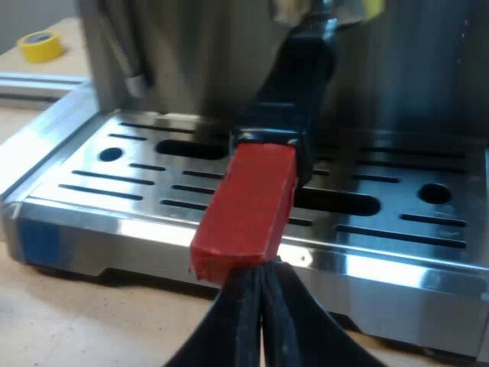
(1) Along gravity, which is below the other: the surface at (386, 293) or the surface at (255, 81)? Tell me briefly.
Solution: The one that's lower is the surface at (386, 293).
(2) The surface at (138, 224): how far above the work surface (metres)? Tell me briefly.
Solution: Measured up from the work surface, the surface at (138, 224) is at 0.055 meters.
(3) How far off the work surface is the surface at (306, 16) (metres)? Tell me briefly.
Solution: Relative to the work surface, the height of the surface at (306, 16) is 0.162 meters.
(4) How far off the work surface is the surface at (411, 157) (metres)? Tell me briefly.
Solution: Relative to the work surface, the height of the surface at (411, 157) is 0.056 meters.
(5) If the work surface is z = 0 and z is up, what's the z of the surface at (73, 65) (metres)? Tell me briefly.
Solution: The surface at (73, 65) is 0.000 meters above the work surface.
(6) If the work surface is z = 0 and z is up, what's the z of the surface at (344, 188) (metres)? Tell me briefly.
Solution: Relative to the work surface, the height of the surface at (344, 188) is 0.056 meters.
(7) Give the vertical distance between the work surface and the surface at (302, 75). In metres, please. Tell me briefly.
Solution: Measured up from the work surface, the surface at (302, 75) is at 0.159 meters.
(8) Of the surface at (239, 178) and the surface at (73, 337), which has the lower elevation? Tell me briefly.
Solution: The one that's lower is the surface at (73, 337).
